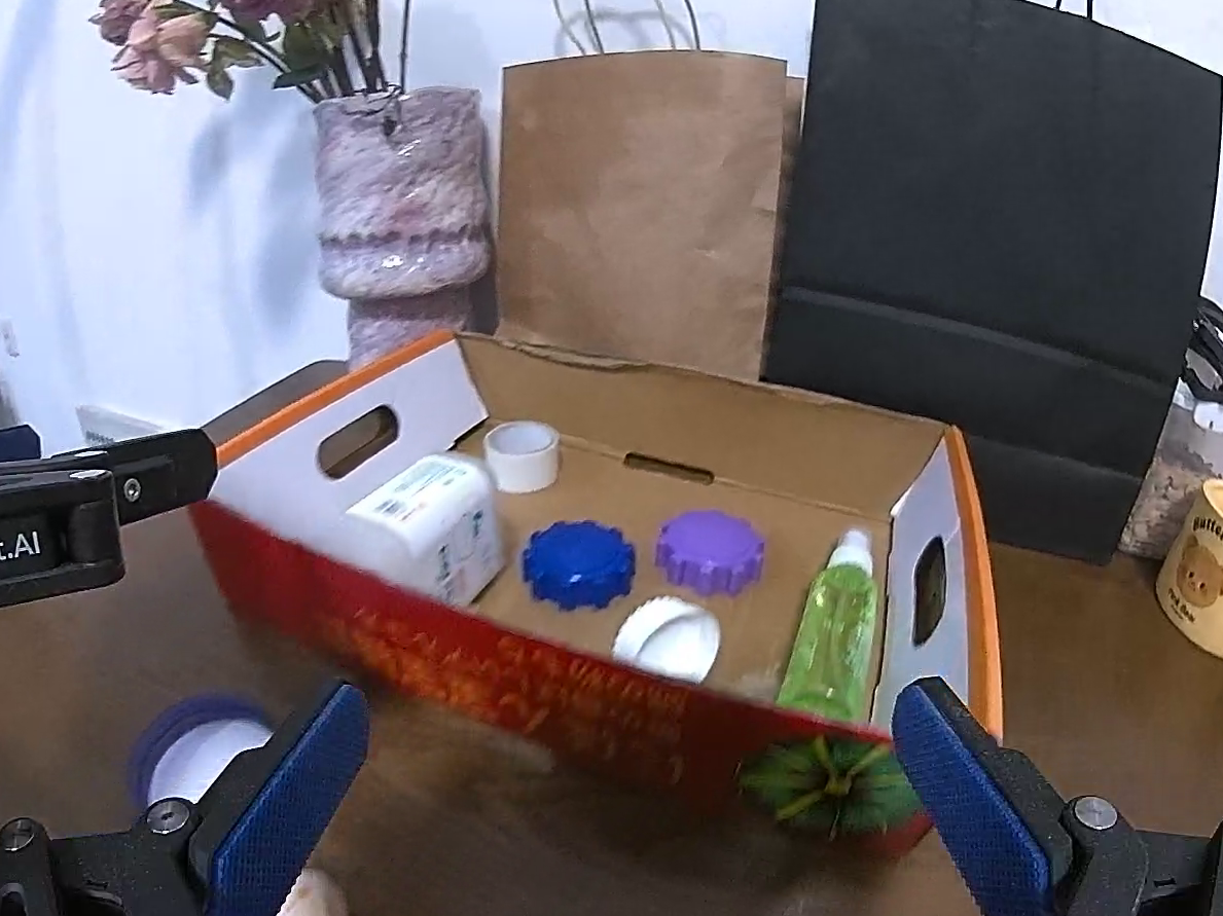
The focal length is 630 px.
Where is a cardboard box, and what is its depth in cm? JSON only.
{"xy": [655, 443], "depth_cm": 39.0}
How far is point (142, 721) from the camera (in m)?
0.196
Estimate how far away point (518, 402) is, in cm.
41.4
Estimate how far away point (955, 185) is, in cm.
27.0
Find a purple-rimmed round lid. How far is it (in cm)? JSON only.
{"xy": [707, 550], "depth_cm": 29.5}
